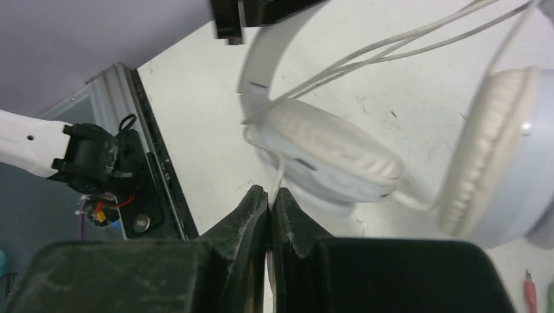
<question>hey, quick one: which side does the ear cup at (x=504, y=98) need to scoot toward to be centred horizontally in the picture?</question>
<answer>left</answer>
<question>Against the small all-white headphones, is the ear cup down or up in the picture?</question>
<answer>up</answer>
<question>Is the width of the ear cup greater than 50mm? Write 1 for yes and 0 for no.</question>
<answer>0</answer>
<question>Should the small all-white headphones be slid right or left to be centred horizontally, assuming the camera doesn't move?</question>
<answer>left</answer>
